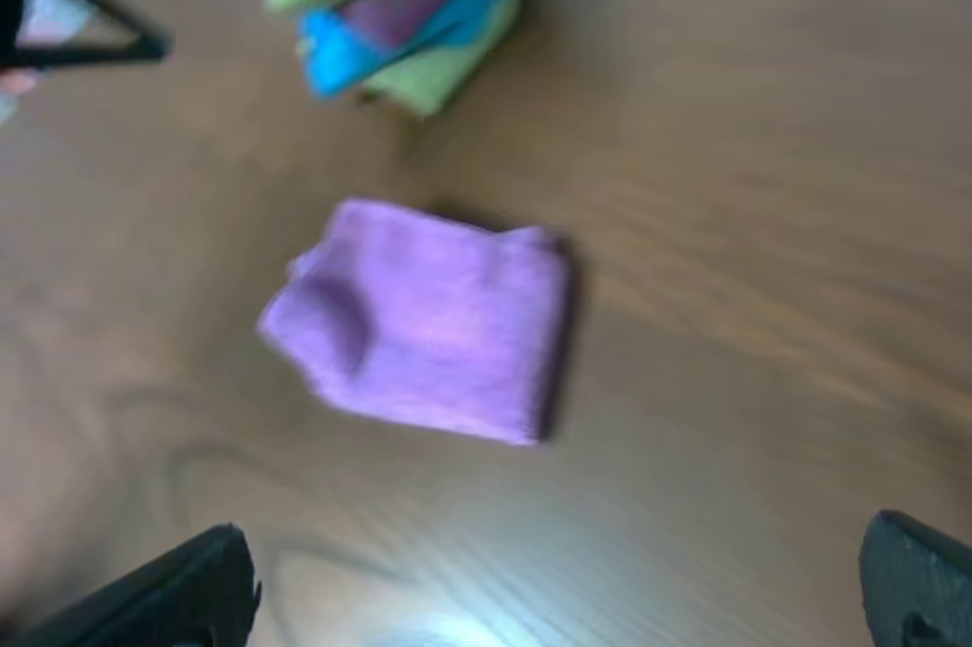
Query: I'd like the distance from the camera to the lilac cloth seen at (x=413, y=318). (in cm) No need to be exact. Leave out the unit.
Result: 34
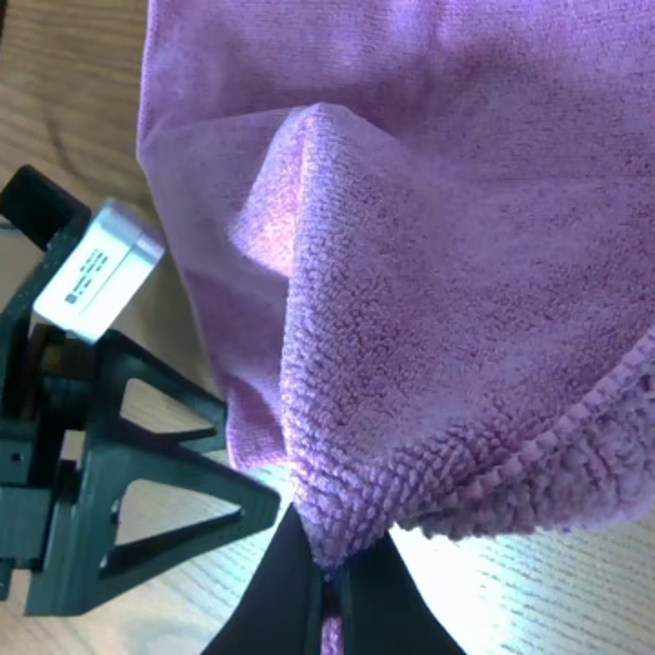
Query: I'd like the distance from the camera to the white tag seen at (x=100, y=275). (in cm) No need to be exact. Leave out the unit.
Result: 19
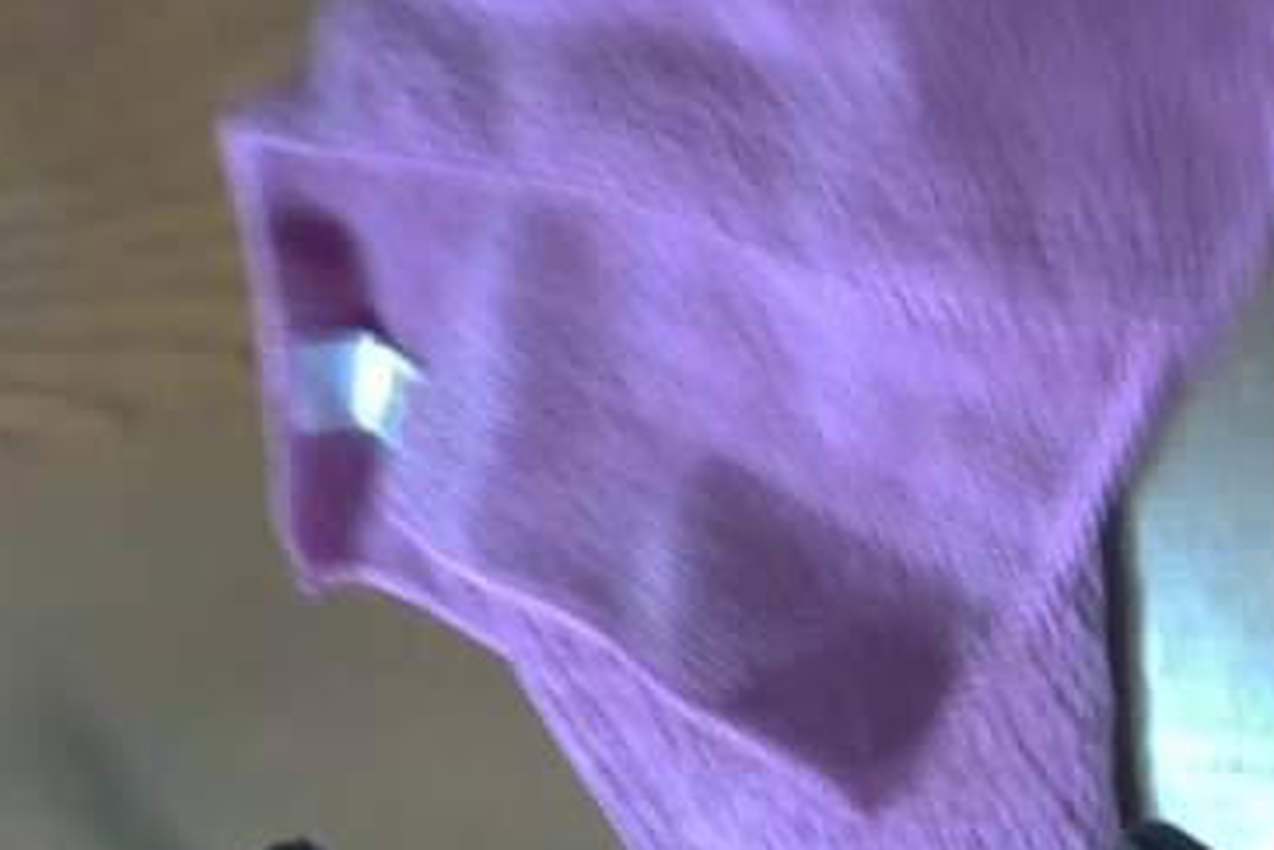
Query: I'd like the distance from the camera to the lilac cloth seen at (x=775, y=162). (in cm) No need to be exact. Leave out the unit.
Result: 16
